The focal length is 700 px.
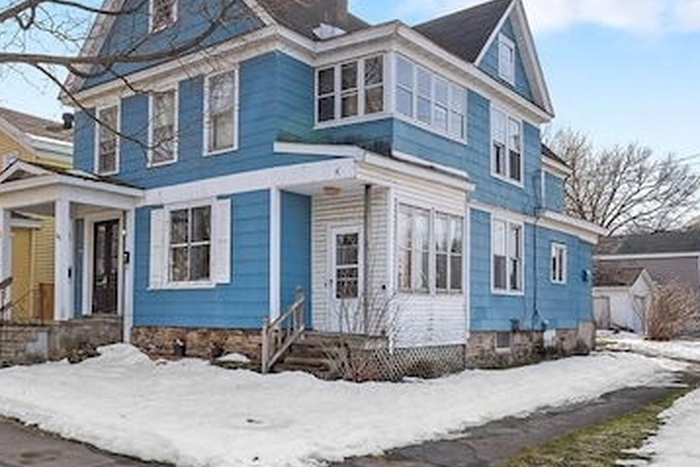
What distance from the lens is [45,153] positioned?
20.8 m

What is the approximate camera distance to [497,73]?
708 inches

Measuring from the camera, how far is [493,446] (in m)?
8.18

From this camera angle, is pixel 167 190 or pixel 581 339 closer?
pixel 167 190

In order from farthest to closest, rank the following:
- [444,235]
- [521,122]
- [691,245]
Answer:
[691,245] → [521,122] → [444,235]

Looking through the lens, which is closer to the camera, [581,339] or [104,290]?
[104,290]

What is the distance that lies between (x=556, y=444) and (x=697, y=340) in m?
27.0

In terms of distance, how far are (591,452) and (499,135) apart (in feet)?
37.2

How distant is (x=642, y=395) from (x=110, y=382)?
9687 mm

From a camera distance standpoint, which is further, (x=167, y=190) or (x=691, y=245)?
(x=691, y=245)

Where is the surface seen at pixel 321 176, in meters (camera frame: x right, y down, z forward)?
(-0.52, -1.00, 12.23)

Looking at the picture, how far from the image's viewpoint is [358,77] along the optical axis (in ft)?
45.9

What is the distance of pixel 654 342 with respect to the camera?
96.1ft

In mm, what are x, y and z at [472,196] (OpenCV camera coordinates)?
(2776, -860, 16356)

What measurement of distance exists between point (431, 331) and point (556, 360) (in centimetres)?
620

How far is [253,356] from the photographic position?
13030 millimetres

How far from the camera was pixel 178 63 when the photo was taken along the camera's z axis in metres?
14.3

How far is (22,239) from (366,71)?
1221cm

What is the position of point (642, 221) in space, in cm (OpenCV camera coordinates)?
(1930, -79, 4827)

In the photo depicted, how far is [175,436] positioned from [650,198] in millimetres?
45479

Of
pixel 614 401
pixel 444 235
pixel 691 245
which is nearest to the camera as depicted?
pixel 614 401

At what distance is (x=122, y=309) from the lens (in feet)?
50.8

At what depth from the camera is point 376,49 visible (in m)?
13.8
